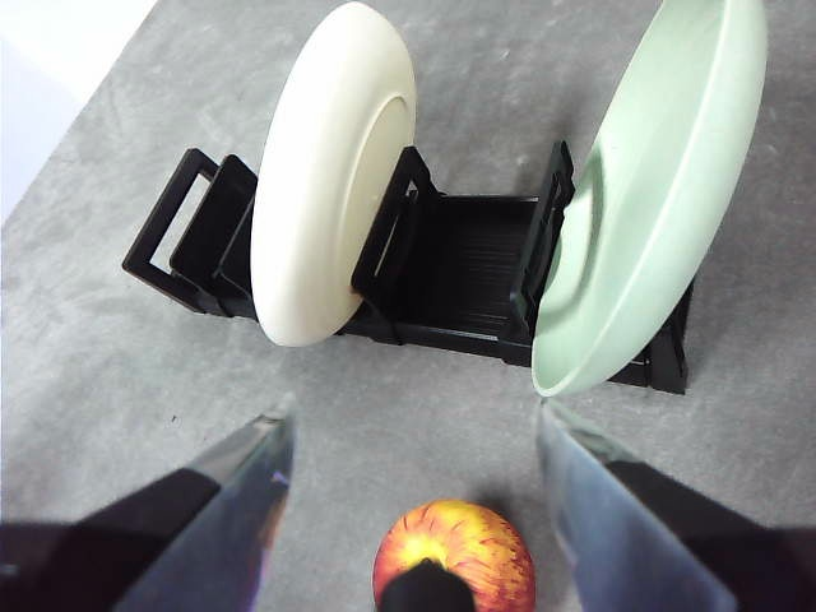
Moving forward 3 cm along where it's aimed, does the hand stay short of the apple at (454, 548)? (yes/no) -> Yes
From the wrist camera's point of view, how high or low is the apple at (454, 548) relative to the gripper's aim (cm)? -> 12.0 cm down
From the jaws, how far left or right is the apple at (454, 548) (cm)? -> 1.6 cm to the right
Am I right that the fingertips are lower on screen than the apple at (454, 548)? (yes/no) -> No
